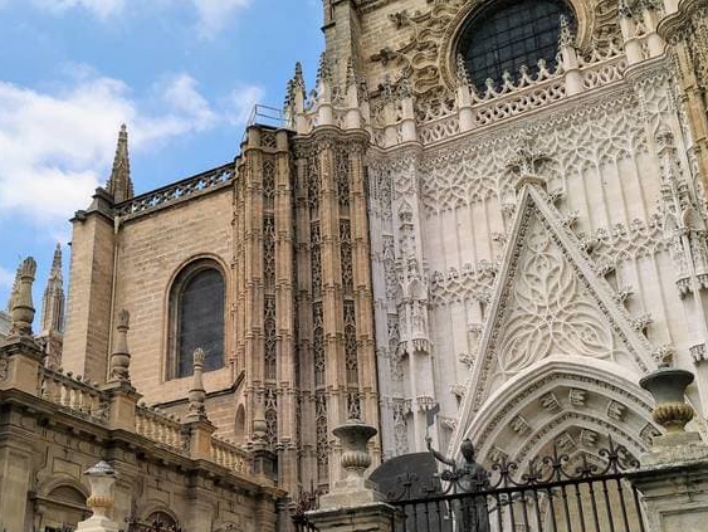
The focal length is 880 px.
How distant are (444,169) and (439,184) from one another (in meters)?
0.42

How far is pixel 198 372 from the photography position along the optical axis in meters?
17.5

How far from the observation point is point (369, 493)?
23.5 ft

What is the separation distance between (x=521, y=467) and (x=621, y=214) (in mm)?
5822

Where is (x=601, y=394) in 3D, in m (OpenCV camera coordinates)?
(4.99, 2.61, 18.17)

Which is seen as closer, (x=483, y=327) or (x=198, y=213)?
(x=483, y=327)

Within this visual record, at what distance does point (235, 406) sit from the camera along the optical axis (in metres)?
20.0

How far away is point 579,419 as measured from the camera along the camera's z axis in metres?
18.7

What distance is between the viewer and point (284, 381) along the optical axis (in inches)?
753

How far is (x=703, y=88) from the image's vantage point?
1815 centimetres

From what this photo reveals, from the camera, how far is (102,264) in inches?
939

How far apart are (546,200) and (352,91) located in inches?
229

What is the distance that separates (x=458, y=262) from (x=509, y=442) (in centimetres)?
432

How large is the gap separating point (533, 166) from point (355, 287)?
16.1ft

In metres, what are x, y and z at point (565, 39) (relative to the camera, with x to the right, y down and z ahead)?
(5.01, -5.39, 21.81)

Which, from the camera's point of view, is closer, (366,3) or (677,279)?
(677,279)

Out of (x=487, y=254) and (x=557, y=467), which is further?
(x=487, y=254)

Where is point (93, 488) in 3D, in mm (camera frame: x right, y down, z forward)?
(-2588, 2215, 8486)

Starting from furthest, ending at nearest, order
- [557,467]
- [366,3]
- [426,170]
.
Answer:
1. [366,3]
2. [426,170]
3. [557,467]

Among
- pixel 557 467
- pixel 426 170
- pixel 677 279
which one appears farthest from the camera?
pixel 426 170

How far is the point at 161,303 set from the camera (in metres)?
22.9

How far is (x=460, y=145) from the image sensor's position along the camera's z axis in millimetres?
22033

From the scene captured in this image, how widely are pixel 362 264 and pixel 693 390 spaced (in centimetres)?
748
